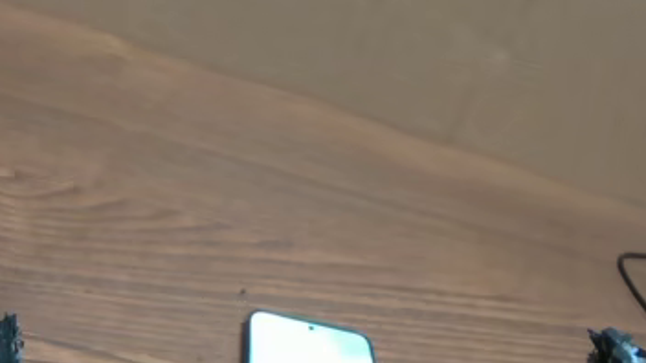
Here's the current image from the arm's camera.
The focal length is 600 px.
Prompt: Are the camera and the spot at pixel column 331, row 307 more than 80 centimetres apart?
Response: Nope

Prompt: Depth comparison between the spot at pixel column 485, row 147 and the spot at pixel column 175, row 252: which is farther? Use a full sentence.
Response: Seen from the camera, of the spot at pixel column 485, row 147 and the spot at pixel column 175, row 252 the further one is the spot at pixel column 485, row 147.

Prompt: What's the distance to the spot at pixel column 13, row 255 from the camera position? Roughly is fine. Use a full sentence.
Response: The distance between the lens and the spot at pixel column 13, row 255 is 31 centimetres.

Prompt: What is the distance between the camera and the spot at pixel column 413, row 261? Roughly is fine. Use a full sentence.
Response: From where the picture was taken, the spot at pixel column 413, row 261 is about 46 centimetres away.

